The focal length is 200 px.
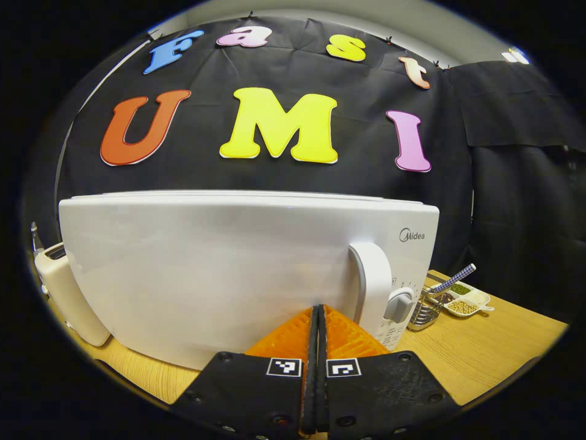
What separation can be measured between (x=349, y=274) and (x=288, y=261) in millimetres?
47

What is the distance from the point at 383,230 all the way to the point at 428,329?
0.287 meters

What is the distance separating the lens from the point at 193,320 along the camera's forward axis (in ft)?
0.391

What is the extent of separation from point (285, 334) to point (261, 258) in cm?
5.5

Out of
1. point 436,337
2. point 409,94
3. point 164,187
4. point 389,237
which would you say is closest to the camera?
point 389,237

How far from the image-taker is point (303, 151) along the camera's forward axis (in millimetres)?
517

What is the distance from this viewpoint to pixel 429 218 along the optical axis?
13.9cm

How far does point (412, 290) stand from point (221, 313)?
17.0 cm

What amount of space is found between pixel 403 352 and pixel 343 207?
0.102 m

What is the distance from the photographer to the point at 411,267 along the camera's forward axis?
0.475 ft

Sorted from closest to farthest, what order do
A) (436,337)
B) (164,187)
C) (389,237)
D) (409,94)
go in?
(389,237) < (436,337) < (164,187) < (409,94)

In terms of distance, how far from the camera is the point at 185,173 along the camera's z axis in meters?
0.459

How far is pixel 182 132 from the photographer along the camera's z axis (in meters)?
0.439

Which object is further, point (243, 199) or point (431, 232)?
point (431, 232)

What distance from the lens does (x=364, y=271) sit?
0.108 meters

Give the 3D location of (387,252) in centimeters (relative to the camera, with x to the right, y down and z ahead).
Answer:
(7.2, 2.8, 13.6)

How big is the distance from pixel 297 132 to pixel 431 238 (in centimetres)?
49.1

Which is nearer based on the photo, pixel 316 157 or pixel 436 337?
pixel 436 337

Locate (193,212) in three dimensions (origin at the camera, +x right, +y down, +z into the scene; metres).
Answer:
(-0.061, -0.005, 0.108)

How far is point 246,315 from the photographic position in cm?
12.5

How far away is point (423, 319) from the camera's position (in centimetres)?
23.3

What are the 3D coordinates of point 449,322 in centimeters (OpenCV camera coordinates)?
(28.8, 22.6, 23.1)

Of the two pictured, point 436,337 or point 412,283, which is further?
point 436,337
